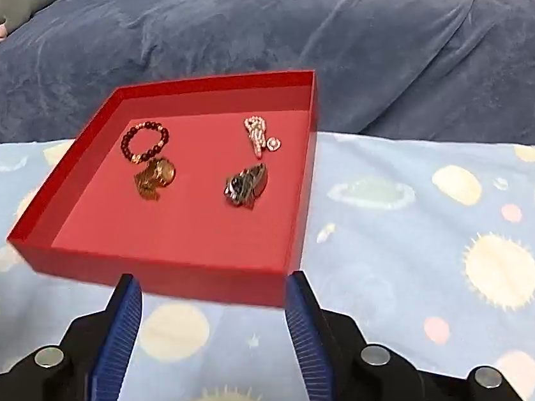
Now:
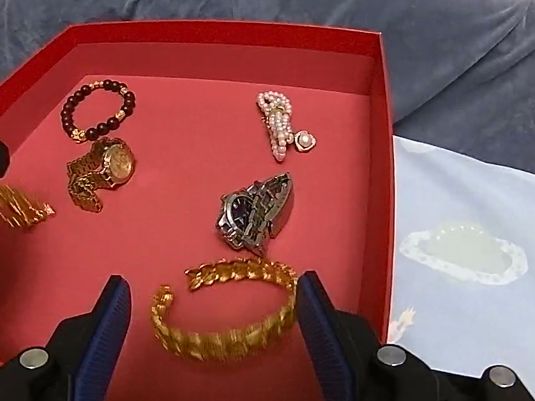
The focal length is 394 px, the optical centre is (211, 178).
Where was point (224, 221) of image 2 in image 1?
[228, 190]
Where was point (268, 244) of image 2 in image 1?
[253, 200]
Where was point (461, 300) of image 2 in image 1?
[366, 218]
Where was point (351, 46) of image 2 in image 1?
[297, 81]
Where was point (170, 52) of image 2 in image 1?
[186, 99]
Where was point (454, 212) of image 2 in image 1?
[365, 172]
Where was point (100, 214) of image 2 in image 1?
[158, 201]
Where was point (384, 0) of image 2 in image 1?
[347, 25]
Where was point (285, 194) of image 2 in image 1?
[261, 174]
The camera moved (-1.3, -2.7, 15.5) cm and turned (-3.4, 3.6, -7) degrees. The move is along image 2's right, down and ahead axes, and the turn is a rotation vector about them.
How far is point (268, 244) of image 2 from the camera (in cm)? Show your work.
Same point in image 1: (253, 200)
Lens distortion: small
Without the rotation = (253, 200) rotated by (3.4, -3.6, 7) degrees = (227, 180)
Parallax in y = 180 − 244 = -64 px
Pixels from centre = 180 − 178 = 2 px
Depth = (focal length × move down − pixels from centre × move ahead) / parallax = (394 × (-2.7) − 2 × 15.5) / (-64) = (-1063.8 − 31) / (-64) = -1094.8 / (-64) = 17.1 cm
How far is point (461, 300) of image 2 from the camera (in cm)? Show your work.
Same point in image 1: (366, 218)
Lens distortion: too large to triangulate
Estimated depth ≈ 14.3 cm
